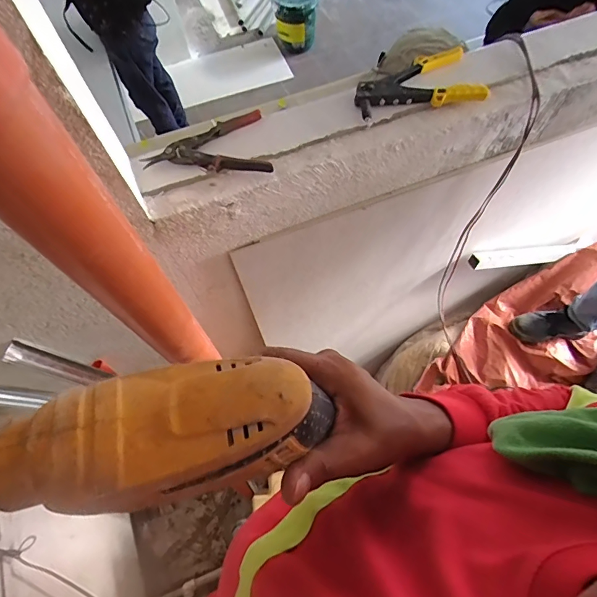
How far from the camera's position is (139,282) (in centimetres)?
61.0

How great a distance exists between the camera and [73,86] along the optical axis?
58.8cm

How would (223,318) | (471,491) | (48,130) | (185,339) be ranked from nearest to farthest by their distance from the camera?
1. (471,491)
2. (48,130)
3. (185,339)
4. (223,318)

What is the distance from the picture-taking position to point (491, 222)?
1.180 meters

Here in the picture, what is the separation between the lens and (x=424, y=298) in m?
1.395

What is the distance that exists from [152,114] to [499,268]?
182.6cm

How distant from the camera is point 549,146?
94.8 centimetres

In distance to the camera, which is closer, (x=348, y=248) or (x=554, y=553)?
(x=554, y=553)

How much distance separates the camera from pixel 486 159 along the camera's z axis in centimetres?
89.8

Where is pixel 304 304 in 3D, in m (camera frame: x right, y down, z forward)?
(0.017, 0.017, 1.190)

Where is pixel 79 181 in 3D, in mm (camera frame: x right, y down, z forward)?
(-228, -122, 422)

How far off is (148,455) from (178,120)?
8.227ft

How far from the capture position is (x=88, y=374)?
3.258 feet

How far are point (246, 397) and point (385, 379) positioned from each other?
4.484 feet

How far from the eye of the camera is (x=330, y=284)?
1151 mm

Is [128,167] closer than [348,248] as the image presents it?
Yes

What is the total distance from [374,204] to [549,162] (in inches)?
19.90

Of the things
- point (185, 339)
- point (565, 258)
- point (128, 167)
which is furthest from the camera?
point (565, 258)

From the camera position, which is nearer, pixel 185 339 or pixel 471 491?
pixel 471 491

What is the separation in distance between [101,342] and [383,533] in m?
0.935

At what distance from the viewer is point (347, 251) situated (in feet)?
3.383

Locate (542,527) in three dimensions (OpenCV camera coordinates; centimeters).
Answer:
(11.1, 10.4, 18.5)

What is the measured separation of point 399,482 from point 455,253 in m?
1.068
